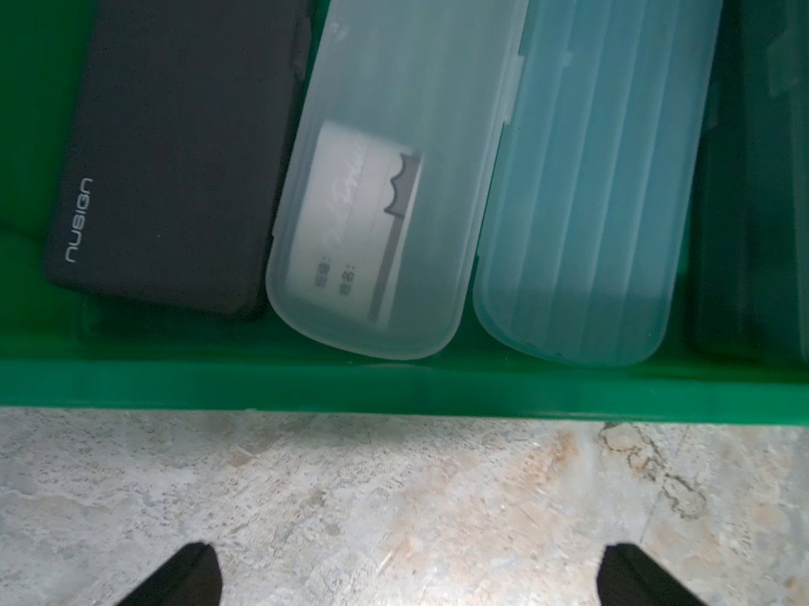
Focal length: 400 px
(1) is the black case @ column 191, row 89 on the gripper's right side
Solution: no
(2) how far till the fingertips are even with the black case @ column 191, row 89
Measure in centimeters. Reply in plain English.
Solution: Ignoring sideways offset, the black case @ column 191, row 89 is ahead of the fingertips along the gripper's axis by 9.8 centimeters.
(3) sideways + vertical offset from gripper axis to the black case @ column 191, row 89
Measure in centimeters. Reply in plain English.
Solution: Aligning the claw with the black case @ column 191, row 89 in the gripper frame takes 7.6 centimeters to the left and 9.6 centimeters up.
